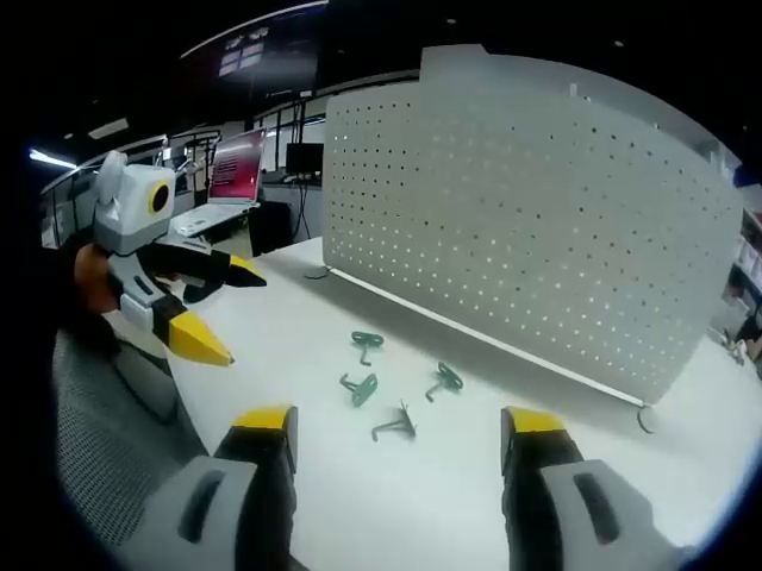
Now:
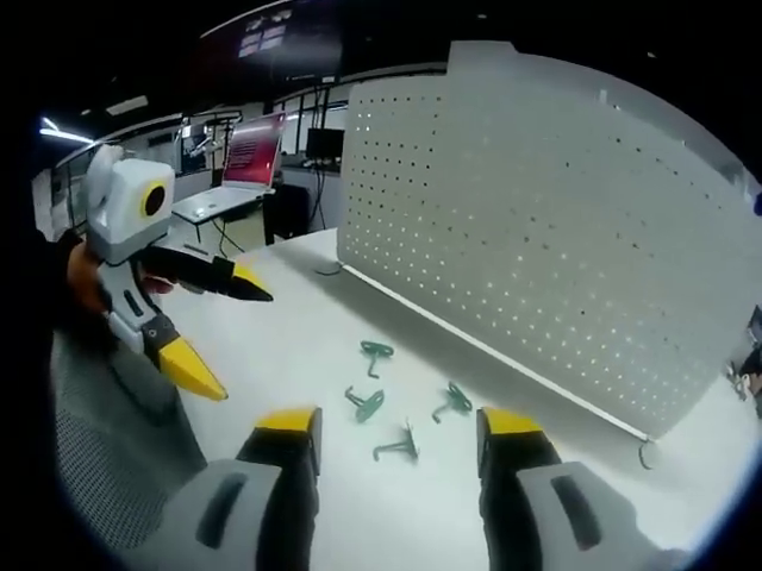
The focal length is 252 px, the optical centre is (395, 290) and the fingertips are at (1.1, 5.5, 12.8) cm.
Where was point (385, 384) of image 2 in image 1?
[378, 370]
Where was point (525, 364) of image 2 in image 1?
[508, 342]
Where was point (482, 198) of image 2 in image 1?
[456, 192]
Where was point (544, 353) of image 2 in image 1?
[528, 330]
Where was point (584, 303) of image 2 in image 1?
[560, 278]
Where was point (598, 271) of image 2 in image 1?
[576, 250]
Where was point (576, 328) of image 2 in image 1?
[556, 302]
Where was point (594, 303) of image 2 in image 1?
[572, 277]
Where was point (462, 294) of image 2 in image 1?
[444, 283]
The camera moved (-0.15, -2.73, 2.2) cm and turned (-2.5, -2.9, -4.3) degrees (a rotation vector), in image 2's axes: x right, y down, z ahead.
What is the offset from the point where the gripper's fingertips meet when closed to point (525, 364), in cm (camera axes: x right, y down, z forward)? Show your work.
In image 1: (508, 342)
Lens distortion: too large to triangulate
Estimated depth ≈ 31.8 cm
Right of the camera ≈ 18.8 cm
Down from the camera ≈ 10.6 cm
Offset = (right, down, depth) - fingertips = (18.8, 10.6, 31.8) - (1.1, 5.5, 12.8) = (17.7, 5.1, 19.0) cm
Is that point where the fingertips would close? no
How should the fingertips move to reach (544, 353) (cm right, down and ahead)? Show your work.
In image 1: (528, 330)
Lens distortion: too large to triangulate
Estimated depth ≈ 29.3 cm
Right of the camera ≈ 20.4 cm
Down from the camera ≈ 8.6 cm
Offset = (right, down, depth) - fingertips = (20.4, 8.6, 29.3) - (1.1, 5.5, 12.8) = (19.3, 3.1, 16.5) cm
Is that point where the fingertips would close? no
